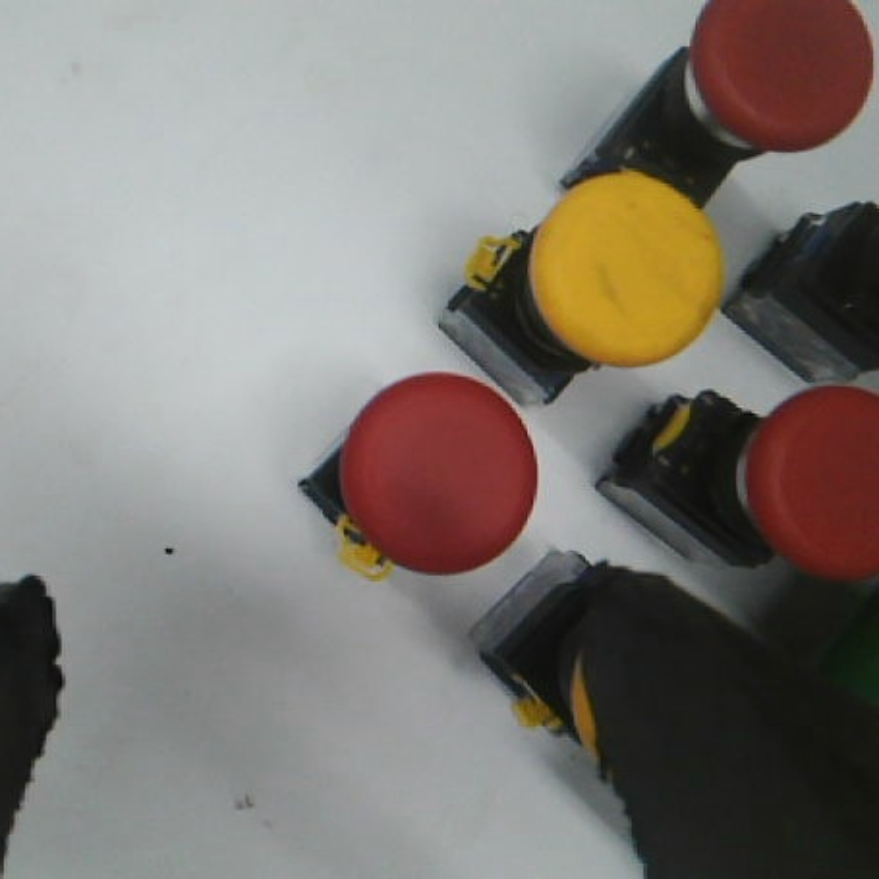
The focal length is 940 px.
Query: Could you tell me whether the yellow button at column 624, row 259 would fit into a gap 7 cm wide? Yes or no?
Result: Yes
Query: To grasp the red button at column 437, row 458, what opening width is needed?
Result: 3.8 cm
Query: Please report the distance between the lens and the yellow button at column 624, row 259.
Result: 18.6 cm
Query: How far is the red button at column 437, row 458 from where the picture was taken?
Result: 18.0 cm
